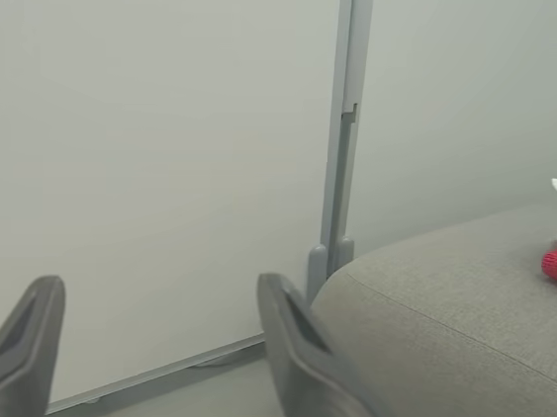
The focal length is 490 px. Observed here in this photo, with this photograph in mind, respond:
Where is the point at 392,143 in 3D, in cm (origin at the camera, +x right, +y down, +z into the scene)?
(21.4, -12.5, 101.0)

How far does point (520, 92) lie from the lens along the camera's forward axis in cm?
123.2

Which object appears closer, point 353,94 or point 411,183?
point 353,94

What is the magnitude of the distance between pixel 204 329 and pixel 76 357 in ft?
0.78

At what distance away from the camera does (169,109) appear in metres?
0.68

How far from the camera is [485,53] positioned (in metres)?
1.10

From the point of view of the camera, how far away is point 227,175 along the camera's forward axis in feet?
2.57

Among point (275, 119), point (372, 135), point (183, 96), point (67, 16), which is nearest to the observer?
point (67, 16)

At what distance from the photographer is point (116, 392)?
0.83 m

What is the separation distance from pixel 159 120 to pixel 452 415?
0.50m

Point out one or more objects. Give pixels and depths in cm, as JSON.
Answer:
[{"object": "large grey upholstered seat cushion", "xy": [526, 353], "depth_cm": 46.9}]

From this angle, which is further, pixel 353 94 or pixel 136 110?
pixel 353 94

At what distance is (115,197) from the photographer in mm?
664

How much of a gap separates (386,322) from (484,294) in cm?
9.9

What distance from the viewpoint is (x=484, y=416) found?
0.47 m

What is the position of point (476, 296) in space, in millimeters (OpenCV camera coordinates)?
(196, 90, 539)

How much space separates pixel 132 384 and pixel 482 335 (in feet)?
1.81

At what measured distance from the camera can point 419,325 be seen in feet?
1.75
